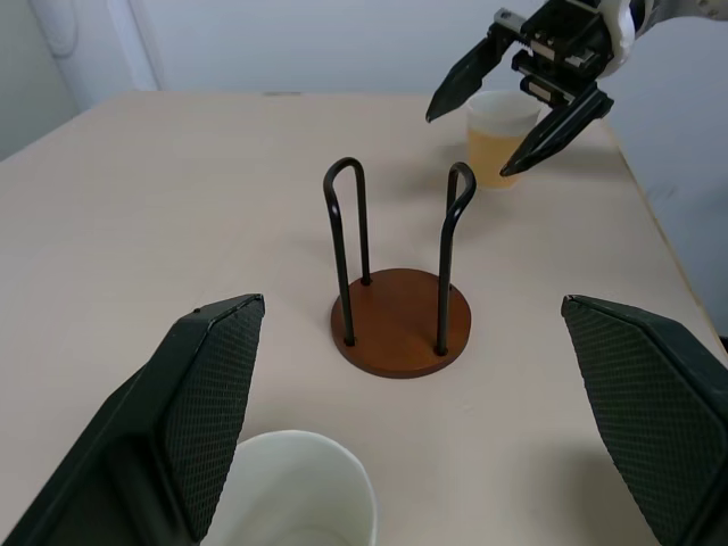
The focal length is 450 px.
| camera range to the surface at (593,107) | 10.6 inches |
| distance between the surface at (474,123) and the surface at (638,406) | 15.6 inches |
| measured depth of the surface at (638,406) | 2.9 inches |
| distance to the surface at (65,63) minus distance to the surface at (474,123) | 13.6 inches |
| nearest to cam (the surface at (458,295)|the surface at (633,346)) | the surface at (633,346) |
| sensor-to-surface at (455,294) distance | 13.6 inches |
